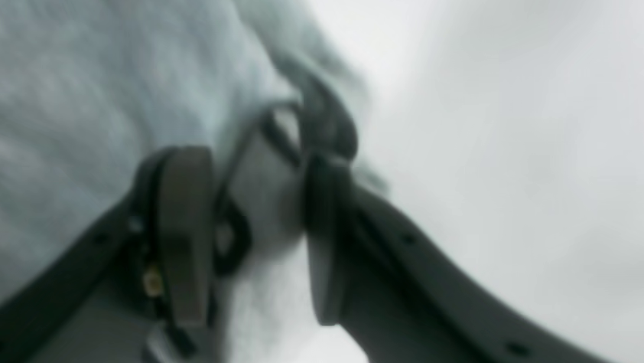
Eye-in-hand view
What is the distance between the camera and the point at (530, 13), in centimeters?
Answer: About 18.8 centimeters.
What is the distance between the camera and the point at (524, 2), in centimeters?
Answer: About 18.8 centimeters.
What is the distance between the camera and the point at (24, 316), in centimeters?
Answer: About 5.5 centimeters.
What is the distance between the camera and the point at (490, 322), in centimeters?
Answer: About 6.2 centimeters.
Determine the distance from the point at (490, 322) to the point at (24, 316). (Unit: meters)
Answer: About 0.067 meters.
